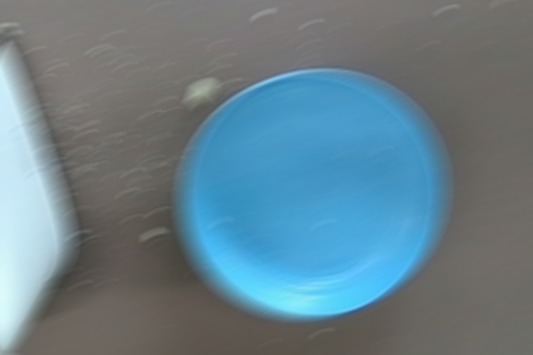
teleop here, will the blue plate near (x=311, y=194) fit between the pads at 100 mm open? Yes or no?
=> no
